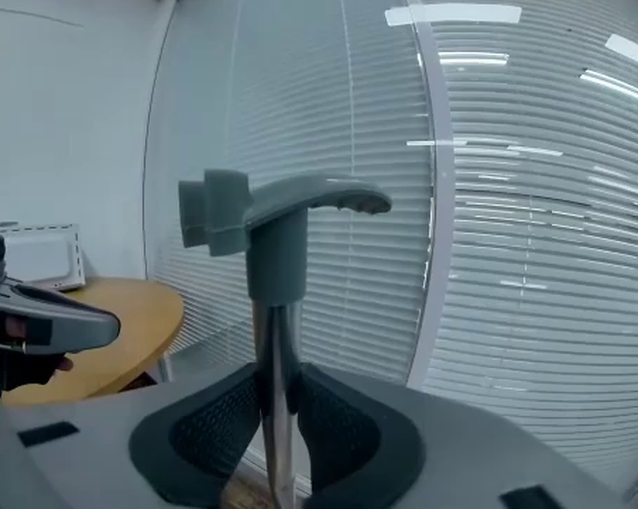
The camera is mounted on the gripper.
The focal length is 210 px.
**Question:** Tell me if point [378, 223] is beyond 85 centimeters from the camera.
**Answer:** No.

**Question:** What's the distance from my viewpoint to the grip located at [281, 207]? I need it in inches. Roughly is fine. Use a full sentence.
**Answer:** From the lens, the grip located at [281, 207] is about 3 inches away.

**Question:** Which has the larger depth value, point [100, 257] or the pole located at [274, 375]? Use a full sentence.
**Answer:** Ranking point [100, 257] and the pole located at [274, 375] by depth, the farther comes out as point [100, 257].

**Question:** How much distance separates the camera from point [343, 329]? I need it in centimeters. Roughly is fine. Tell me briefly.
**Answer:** The camera sees point [343, 329] at a depth of 44 centimeters.

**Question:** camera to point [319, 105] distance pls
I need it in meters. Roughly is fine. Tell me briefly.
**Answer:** Looking through the camera, point [319, 105] is about 0.41 meters away.

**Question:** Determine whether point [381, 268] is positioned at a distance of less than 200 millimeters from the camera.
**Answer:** No.

